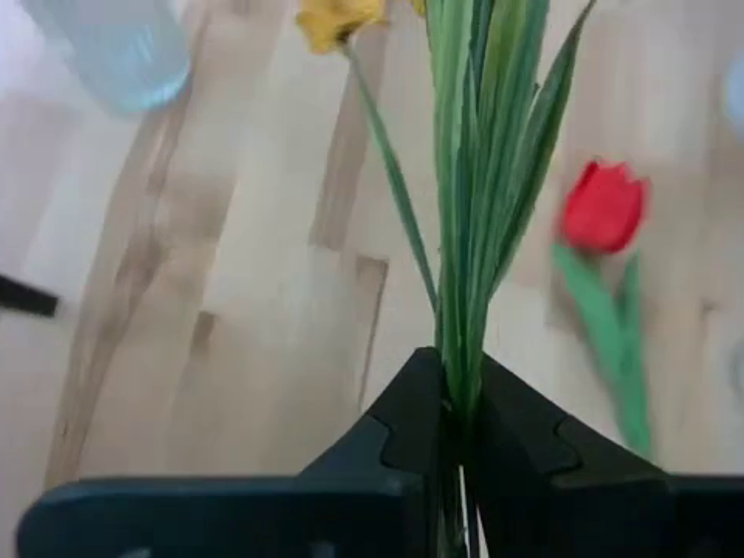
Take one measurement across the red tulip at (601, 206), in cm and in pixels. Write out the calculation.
Actual size ≈ 4.1 cm
Edge pixels: (567, 198), (643, 216)
Size in pixels = √((643 - 567)² + (216 - 198)²) = 78 px
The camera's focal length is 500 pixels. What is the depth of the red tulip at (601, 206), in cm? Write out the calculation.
Depth = focal length × actual size / size in pixels = 500 × 4.1 / 78 = 26.3 cm
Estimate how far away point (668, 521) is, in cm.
3.5
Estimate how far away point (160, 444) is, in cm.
25.0
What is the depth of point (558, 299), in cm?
28.1
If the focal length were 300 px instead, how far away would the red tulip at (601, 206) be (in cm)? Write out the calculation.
Depth = focal length × actual size / size in pixels = 300 × 4.1 / 78 = 15.8 cm
